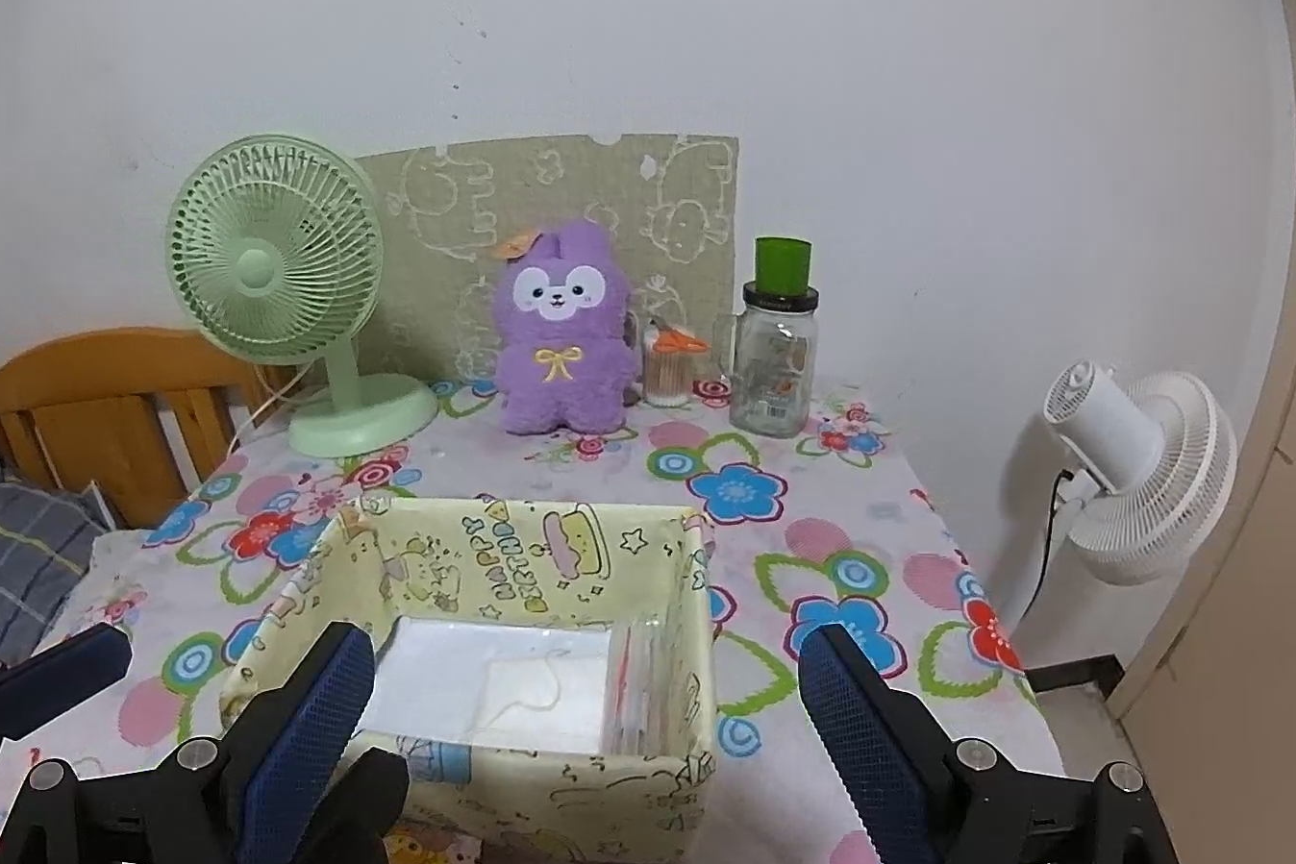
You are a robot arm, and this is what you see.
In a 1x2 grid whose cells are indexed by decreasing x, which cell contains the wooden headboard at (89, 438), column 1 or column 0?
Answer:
Column 1
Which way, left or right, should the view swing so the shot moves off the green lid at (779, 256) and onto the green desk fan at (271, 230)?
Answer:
Left
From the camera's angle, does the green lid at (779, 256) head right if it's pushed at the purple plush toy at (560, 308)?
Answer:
No
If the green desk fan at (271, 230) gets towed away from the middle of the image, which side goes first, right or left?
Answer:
Left
